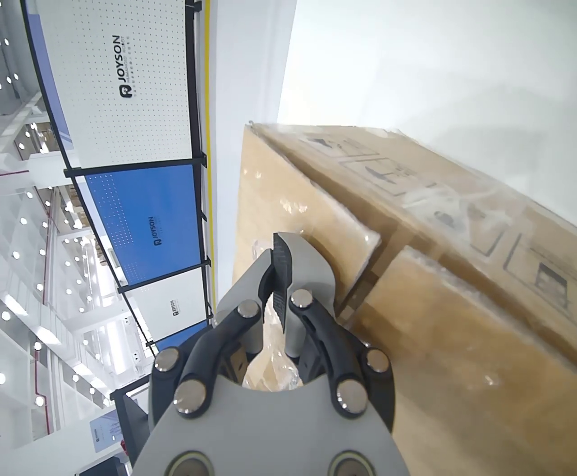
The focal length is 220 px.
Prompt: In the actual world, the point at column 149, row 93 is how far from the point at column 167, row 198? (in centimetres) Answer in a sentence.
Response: The vector from the point at column 149, row 93 to the point at column 167, row 198 has a length of 90.8cm.

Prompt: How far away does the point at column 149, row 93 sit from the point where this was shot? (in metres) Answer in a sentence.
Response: The depth of the point at column 149, row 93 is 1.646m.

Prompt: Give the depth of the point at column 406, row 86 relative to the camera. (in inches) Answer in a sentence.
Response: Looking through the camera, the point at column 406, row 86 is about 7.6in away.

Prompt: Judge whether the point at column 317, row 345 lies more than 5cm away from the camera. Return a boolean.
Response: True

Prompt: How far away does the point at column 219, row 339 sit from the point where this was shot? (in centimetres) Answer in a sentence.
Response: The point at column 219, row 339 has a depth from the camera of 7.6cm.

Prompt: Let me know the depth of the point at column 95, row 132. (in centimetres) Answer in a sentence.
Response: Along the camera's viewing axis, the point at column 95, row 132 is 159.1cm out.

